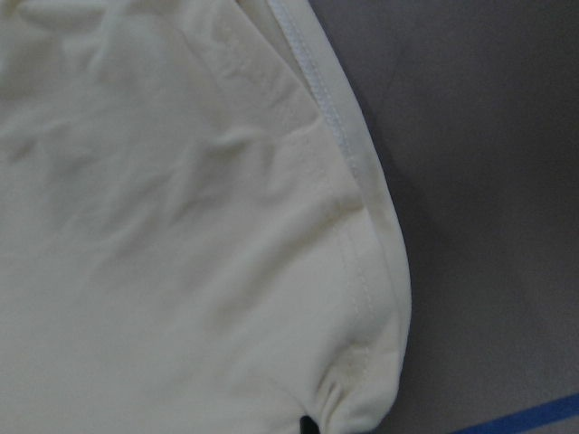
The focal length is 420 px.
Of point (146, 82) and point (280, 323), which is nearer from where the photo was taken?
point (280, 323)

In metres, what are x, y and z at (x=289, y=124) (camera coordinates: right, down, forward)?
(0.000, -0.044, 0.200)

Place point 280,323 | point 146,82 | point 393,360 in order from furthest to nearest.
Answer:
point 146,82, point 280,323, point 393,360

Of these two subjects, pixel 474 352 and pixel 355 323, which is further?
pixel 474 352

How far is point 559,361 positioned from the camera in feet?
0.65

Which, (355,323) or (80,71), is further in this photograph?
(80,71)

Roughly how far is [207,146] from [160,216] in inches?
1.71

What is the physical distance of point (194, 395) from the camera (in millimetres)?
204

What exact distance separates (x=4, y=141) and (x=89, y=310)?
102 millimetres

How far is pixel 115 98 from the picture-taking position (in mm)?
215

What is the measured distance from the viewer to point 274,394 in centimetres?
18.3

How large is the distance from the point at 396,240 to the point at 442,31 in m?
0.10

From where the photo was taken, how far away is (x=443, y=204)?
199mm

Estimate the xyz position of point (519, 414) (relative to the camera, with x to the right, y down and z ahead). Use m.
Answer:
(0.110, 0.096, 0.200)

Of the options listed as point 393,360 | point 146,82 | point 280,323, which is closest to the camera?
point 393,360

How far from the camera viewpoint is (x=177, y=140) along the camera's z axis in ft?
0.68

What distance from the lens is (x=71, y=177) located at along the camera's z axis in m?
0.22

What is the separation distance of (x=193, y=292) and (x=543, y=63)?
19.6 centimetres

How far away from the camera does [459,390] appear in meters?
0.20

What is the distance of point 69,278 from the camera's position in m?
0.22

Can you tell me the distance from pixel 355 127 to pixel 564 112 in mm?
94

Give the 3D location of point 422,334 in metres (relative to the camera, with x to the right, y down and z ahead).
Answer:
(0.065, 0.058, 0.205)

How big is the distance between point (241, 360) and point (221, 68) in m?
0.14
